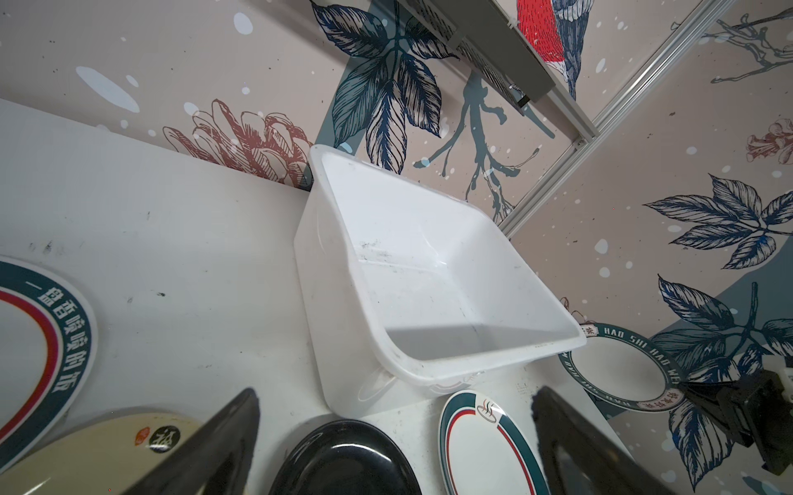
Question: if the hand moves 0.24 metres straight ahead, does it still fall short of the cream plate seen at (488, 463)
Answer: No.

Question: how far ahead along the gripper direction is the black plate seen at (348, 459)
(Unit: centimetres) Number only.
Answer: 8.9

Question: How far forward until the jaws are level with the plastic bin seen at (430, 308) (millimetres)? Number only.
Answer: 349

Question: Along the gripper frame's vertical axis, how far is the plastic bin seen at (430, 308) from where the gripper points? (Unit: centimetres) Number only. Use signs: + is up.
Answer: -24.8

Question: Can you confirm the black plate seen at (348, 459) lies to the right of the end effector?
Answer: No.

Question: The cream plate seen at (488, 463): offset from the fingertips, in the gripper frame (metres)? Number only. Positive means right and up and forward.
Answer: +0.123, -0.308, +0.137

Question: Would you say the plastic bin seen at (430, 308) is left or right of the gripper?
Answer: right

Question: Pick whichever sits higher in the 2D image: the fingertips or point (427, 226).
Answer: Point (427, 226).

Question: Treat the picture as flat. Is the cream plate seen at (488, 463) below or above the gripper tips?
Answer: Below.

